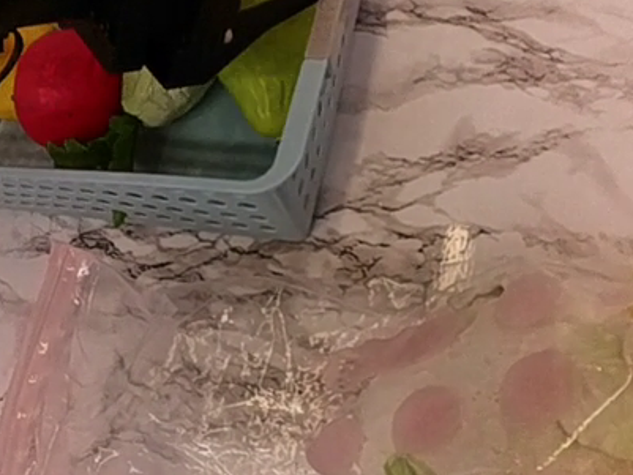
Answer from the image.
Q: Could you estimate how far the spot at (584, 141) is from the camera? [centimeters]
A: 27.4 centimeters
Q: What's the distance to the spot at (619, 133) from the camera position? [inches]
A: 10.7 inches
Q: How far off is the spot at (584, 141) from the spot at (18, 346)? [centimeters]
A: 35.8 centimeters
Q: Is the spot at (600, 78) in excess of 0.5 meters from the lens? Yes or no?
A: No
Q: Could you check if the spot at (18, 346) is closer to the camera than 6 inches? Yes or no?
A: No
